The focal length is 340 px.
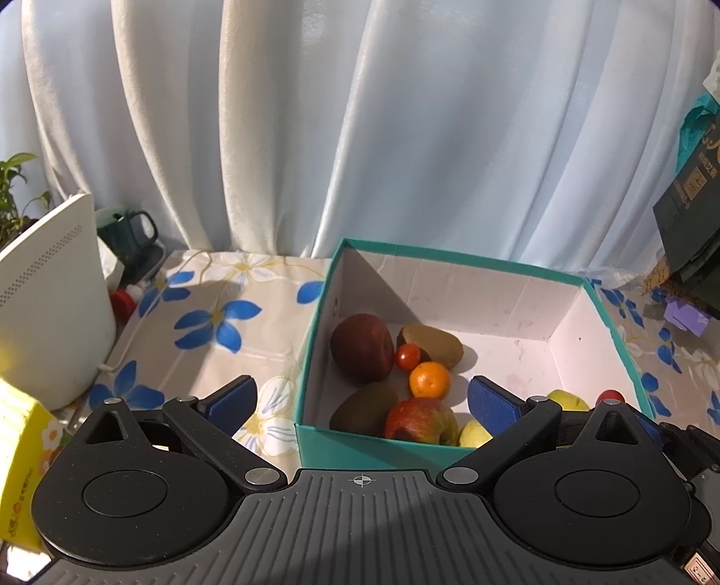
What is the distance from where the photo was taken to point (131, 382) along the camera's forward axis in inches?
11.33

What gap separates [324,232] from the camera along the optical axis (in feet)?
1.46

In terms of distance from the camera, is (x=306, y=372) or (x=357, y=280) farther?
(x=357, y=280)

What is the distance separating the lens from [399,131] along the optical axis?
0.36 metres

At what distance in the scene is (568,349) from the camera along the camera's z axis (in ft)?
1.13

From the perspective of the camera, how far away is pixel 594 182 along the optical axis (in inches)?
16.09

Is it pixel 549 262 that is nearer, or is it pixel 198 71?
pixel 198 71

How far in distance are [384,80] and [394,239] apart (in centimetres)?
22.5

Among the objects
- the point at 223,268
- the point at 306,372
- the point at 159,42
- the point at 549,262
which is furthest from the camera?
the point at 549,262

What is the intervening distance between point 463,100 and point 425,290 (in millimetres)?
238

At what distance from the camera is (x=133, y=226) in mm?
414

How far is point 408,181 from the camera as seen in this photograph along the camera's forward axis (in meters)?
0.41

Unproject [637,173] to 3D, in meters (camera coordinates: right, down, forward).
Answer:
(0.458, -0.204, 0.386)

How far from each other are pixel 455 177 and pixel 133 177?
46.4cm

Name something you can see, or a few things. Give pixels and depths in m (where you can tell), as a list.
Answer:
- red tomato (611, 396)
- dark green mug (128, 232): 0.395 m
- red-green apple (421, 421): 0.223 m
- cherry tomato (407, 357): 0.309 m
- teal box (316, 334): 0.238 m
- dark red apple (362, 348): 0.292 m

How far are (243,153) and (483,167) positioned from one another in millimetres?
310

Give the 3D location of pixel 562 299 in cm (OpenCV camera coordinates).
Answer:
(23.9, 0.3, 34.7)

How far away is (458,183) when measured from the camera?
0.43m
